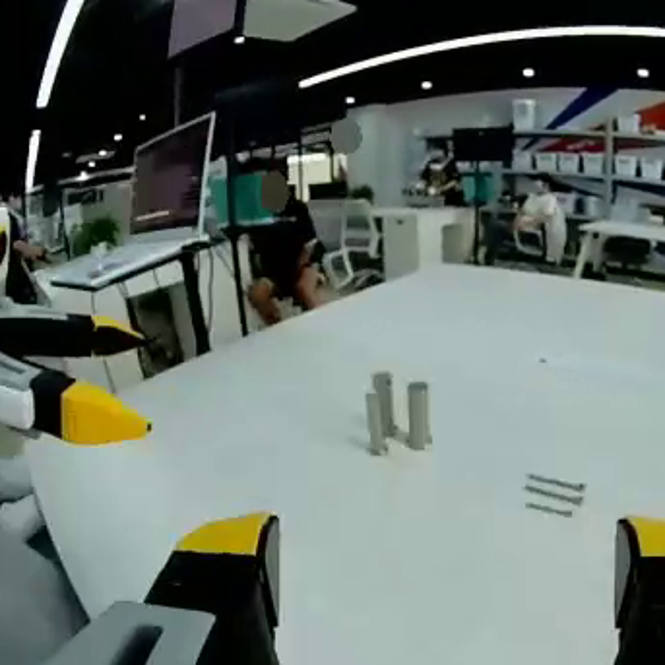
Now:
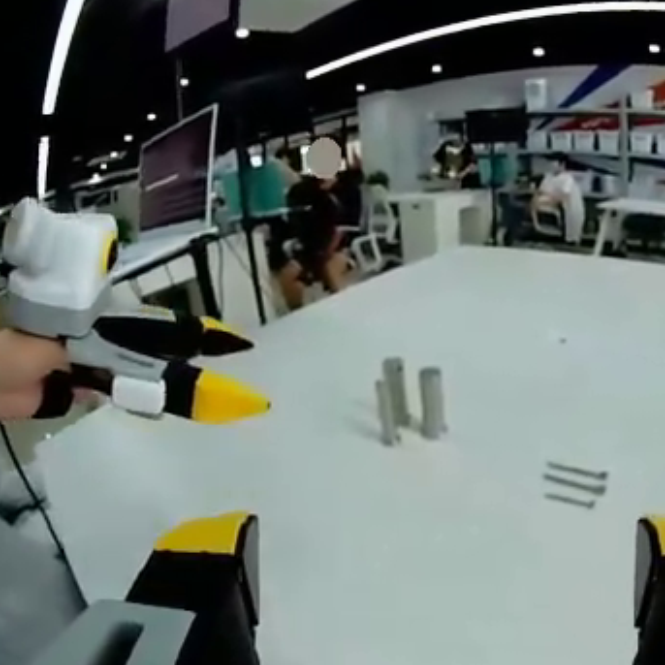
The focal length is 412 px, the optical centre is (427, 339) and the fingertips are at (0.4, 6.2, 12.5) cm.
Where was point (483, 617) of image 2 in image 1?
[471, 618]
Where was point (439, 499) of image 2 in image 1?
[426, 507]
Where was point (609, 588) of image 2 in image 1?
[588, 591]
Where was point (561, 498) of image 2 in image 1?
[541, 508]
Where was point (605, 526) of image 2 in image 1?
[583, 535]
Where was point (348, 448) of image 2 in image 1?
[337, 458]
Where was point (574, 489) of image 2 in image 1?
[554, 499]
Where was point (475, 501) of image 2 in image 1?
[461, 509]
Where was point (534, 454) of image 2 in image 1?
[516, 466]
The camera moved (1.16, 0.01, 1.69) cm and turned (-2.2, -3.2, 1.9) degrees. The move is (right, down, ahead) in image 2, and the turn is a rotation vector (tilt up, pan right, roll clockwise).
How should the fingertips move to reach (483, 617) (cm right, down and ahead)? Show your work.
In image 1: (471, 618)
Lens distortion: significant, but it mostly cancels in the depth
Corrected for the turn = (471, 618) rotated by (2.2, 3.2, -1.9) degrees = (502, 596)
Shift in y = 596 - 617 = -21 px
Pixels from centre = 596 - 339 = 257 px
Depth = (focal length · move down - pixels from centre · move ahead) / shift = (412 · 0.01 - 257 · 1.69) / (-21) = (4.12 - 434.33) / (-21) = -430.21 / (-21) = 20.5 cm
Right of the camera ≈ 3.4 cm
Down from the camera ≈ 16.7 cm
From the fingertips = (right, down, depth) - fingertips = (3.4, 16.7, 20.5) - (0.4, 6.2, 12.5) = (3.0, 10.5, 8.0) cm
If I closed now, would that point be between the fingertips? no
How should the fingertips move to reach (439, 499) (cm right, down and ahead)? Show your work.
In image 1: (426, 507)
Lens distortion: small
Corrected for the turn = (426, 507) rotated by (2.2, 3.2, -1.9) degrees = (454, 489)
Shift in x = 454 - 439 = 15 px
Pixels from centre = 454 - 427 = 27 px
Depth = (focal length · move right - pixels from centre · move ahead) / shift = (412 · 1.16 - 27 · 1.69) / 15 = (477.92 - 45.63) / 15 = 432.29 / 15 = 28.8 cm
Right of the camera ≈ 0.9 cm
Down from the camera ≈ 11.8 cm
From the fingertips = (right, down, depth) - fingertips = (0.9, 11.8, 28.8) - (0.4, 6.2, 12.5) = (0.5, 5.6, 16.3) cm
If I closed now, would that point be between the fingertips? no
